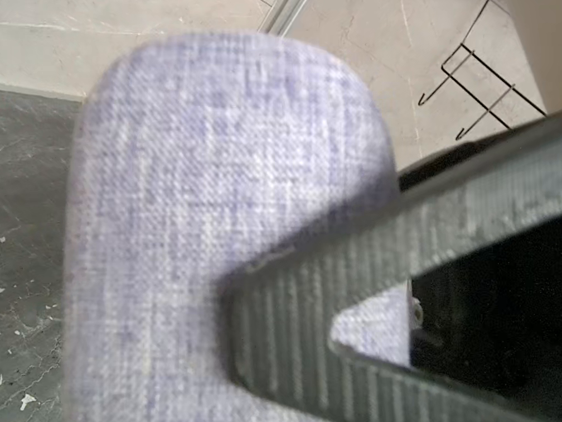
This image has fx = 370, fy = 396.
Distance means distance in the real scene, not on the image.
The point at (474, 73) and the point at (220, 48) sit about 697 mm from each other.
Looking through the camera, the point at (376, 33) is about 686 mm away.
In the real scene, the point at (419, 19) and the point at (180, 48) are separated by 699 mm, point to point.
